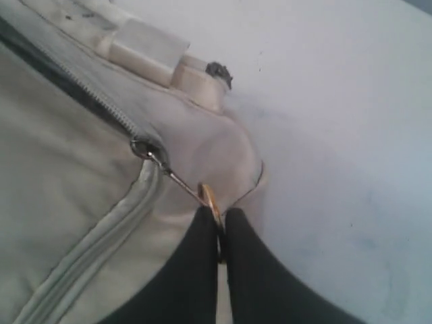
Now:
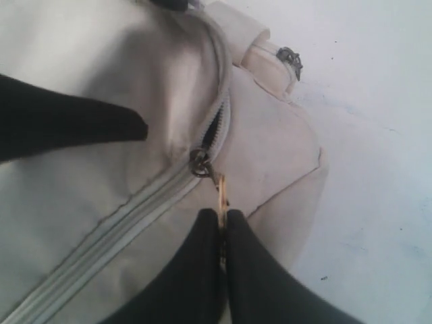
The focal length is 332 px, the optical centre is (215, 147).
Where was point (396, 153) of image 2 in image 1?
[329, 139]
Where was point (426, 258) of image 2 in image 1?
[372, 237]
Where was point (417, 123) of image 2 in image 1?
[345, 107]
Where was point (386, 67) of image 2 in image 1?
[309, 55]
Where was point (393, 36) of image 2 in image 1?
[311, 23]
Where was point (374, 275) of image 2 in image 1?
[326, 263]
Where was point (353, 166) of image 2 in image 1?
[291, 159]
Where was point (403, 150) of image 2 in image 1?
[335, 136]
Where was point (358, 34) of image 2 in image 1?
[278, 26]
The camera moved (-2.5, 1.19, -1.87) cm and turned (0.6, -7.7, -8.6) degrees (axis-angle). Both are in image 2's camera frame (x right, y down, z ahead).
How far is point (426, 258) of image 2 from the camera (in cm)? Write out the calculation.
In image 1: (372, 237)
Lens distortion: small
Without the rotation = (372, 237) rotated by (-0.6, 7.7, 8.6) degrees = (414, 275)
Disparity in y = 275 - 258 = 17 px
Pixels from centre = 275 - 147 = 128 px
Depth = (focal length * move down - pixels from centre * move ahead) / disparity = (332 * 1.19 - 128 * (-1.87)) / 17 = (395.08 - (-239.36)) / 17 = 634.44 / 17 = 37.3 cm
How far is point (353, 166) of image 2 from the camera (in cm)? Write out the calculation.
In image 1: (291, 159)
Lens distortion: small
Without the rotation = (291, 159) rotated by (-0.6, 7.7, 8.6) degrees = (337, 178)
Disparity in x = 337 - 353 = -16 px
Pixels from centre = 337 - 215 = 122 px
Depth = (focal length * move right - pixels from centre * move ahead) / disparity = (332 * (-2.5) - 122 * (-1.87)) / (-16) = (-830 - (-228.14)) / (-16) = -601.86 / (-16) = 37.6 cm
